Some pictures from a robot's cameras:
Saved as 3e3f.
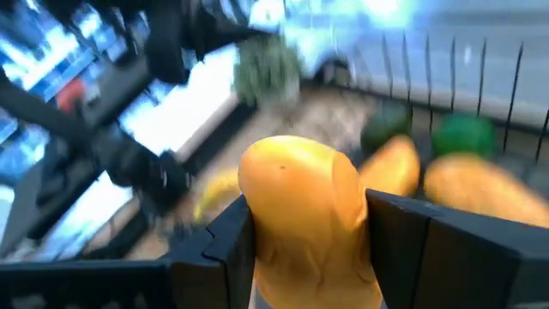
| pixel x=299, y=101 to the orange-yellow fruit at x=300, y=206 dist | 516 mm |
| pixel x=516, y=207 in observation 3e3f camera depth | 239 mm |
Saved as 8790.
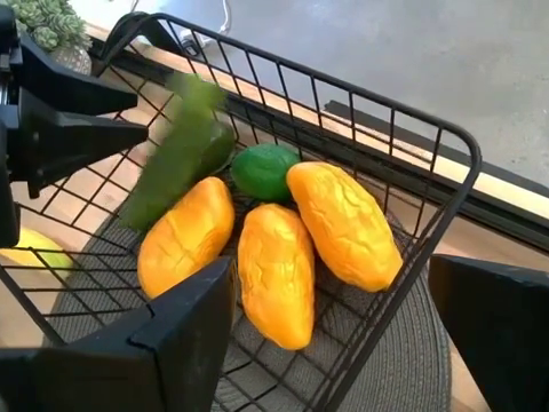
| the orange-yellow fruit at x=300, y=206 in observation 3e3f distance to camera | 79 mm |
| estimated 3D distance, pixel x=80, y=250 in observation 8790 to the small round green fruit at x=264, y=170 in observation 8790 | 233 mm |
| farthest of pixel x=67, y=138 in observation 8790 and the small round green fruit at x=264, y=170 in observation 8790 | the small round green fruit at x=264, y=170 in observation 8790 |
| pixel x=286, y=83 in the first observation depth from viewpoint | 524 mm |
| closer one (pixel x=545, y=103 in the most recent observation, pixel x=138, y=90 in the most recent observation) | pixel x=138, y=90 in the most recent observation |
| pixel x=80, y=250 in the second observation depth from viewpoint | 408 mm |
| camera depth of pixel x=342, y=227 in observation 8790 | 267 mm |
